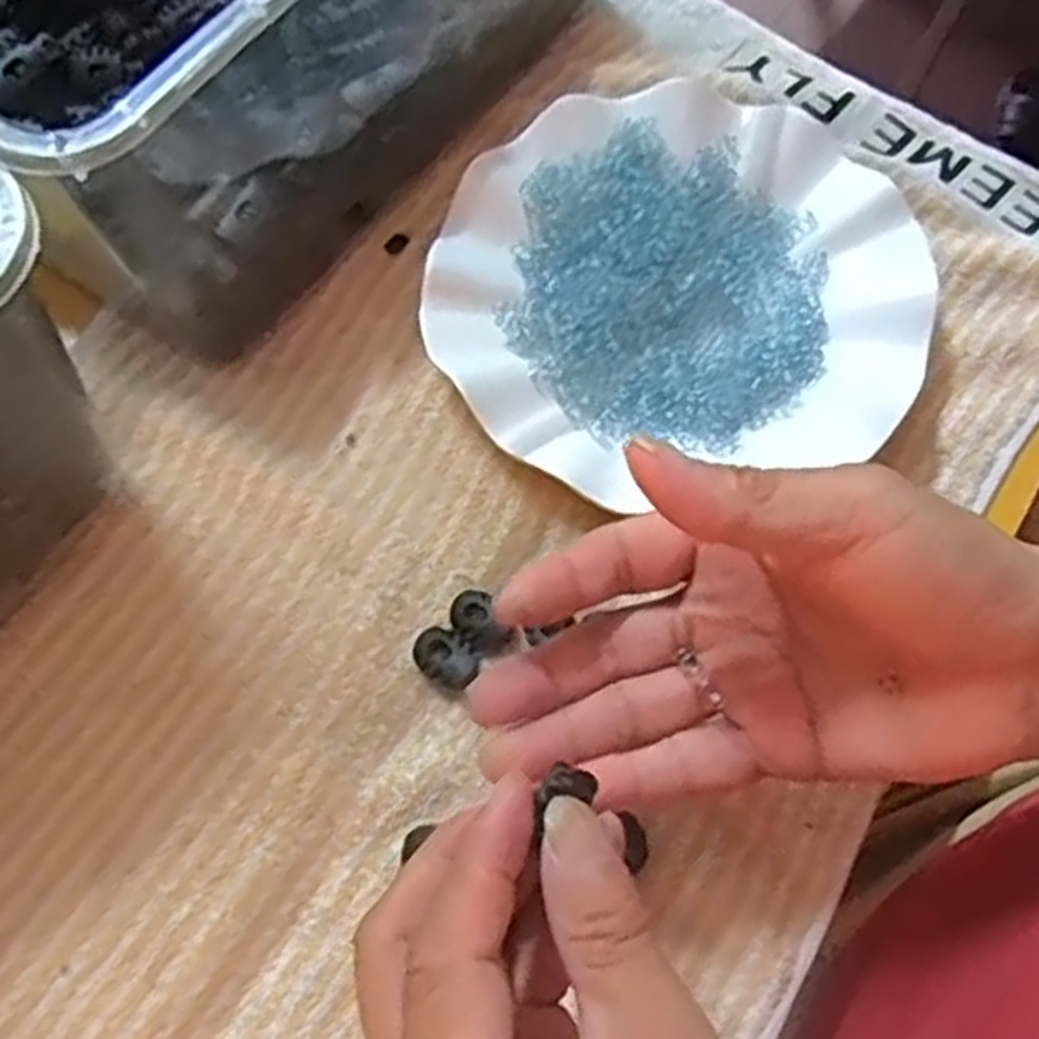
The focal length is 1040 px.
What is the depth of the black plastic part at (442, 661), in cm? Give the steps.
Edge pixels: (423, 630), (467, 689)
Real span: about 2.4 cm
Span in the image = sqrt((467 - 423)^2 + (689 - 630)^2) = 74 px
Distance from the camera = focal length * real span / span in the image = 1040 * 2.4 / 74 = 33.7 cm
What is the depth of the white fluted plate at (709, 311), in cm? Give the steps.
Edge pixels: (419, 295), (936, 295)
Real span: about 19.9 cm
Span in the image = 936 - 419 = 517 px
Distance from the camera = focal length * real span / span in the image = 1040 * 19.9 / 517 = 40.0 cm
